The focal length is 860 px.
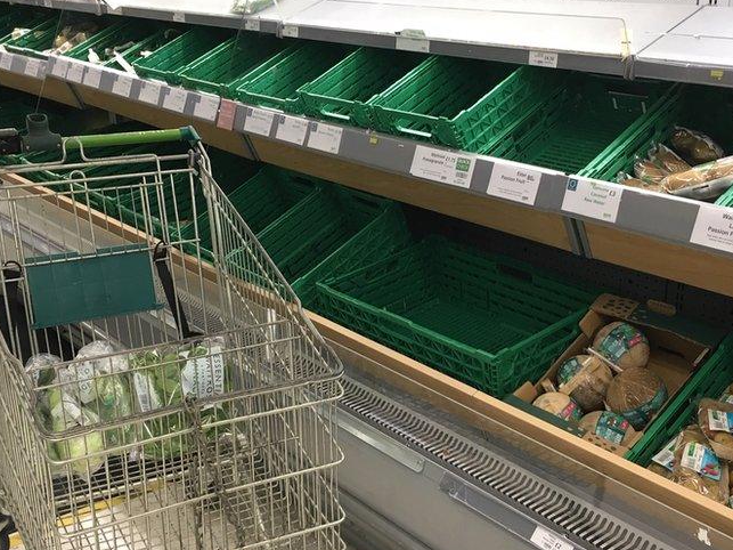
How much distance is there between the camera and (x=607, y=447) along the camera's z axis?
1.83 metres

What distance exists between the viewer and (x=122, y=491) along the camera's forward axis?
178cm

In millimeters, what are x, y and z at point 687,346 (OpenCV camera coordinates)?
(813, 180, 2160)

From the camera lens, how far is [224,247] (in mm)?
2078

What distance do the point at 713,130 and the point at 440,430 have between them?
97 cm

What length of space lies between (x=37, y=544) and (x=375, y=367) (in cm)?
92

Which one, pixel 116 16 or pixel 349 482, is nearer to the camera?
pixel 349 482

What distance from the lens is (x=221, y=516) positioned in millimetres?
1756

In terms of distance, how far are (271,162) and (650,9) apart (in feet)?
4.11

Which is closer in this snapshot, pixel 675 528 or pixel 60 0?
pixel 675 528

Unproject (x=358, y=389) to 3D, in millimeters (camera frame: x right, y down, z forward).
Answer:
(-20, 296, 2229)

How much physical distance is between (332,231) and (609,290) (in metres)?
0.95

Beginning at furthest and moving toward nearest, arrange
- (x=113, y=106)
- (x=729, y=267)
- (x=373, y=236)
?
(x=113, y=106) > (x=373, y=236) > (x=729, y=267)

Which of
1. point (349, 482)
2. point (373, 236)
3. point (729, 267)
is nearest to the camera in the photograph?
point (729, 267)

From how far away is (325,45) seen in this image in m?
2.77

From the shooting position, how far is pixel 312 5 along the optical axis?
2.68m

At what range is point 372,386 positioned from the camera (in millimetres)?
2229

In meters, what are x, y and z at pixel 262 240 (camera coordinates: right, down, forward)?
(-0.33, -0.11, 2.76)

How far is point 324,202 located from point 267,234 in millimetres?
260

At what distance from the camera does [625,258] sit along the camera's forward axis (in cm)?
178

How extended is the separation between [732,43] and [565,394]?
34.4 inches

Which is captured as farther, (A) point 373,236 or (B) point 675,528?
(A) point 373,236

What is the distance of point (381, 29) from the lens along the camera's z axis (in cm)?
221
